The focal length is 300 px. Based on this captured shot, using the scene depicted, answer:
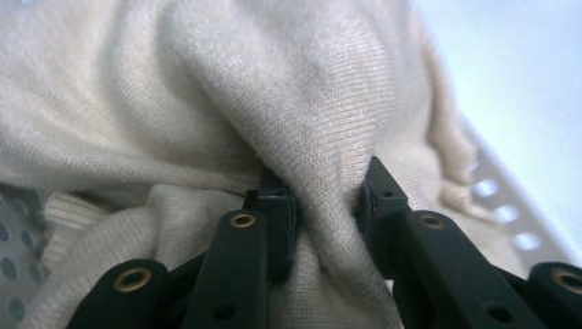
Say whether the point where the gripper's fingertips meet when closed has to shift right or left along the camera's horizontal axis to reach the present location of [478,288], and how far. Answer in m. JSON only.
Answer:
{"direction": "right", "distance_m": 0.023}

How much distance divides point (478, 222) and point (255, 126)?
0.19 metres

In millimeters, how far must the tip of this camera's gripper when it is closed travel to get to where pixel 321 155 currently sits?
31

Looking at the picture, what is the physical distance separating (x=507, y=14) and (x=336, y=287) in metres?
0.43

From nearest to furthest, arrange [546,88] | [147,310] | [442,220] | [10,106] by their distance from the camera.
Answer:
1. [147,310]
2. [442,220]
3. [10,106]
4. [546,88]

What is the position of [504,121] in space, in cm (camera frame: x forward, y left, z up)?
(27.9, -20.1, 4.1)

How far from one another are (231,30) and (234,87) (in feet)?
0.07

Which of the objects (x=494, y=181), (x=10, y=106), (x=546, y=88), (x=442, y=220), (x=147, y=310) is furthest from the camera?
(x=546, y=88)

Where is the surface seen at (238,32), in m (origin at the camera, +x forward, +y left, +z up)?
(0.092, 0.017, 0.041)

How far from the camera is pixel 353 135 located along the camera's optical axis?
8.6cm

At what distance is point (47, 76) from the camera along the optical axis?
4.00 inches

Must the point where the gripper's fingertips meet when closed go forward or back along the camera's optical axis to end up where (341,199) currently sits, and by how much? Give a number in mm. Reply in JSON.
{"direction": "back", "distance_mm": 30}

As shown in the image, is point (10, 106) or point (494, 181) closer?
point (10, 106)

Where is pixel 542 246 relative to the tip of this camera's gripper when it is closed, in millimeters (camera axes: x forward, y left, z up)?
(119, -186, -61)

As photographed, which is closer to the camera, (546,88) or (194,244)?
(194,244)

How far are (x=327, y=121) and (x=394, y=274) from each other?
45 millimetres

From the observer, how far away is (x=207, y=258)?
6.1cm

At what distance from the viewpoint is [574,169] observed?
27.3 cm

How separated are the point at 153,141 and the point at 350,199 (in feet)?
0.23

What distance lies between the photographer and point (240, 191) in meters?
0.10

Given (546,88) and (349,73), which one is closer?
(349,73)

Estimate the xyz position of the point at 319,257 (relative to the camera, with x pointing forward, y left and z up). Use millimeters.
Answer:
(82, -8, -25)

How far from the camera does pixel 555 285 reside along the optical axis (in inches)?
2.23

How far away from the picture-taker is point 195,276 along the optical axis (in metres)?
0.07

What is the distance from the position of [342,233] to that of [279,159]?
0.087ft

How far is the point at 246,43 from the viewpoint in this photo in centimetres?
9.0

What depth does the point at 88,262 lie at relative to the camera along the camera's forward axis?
3.25 inches
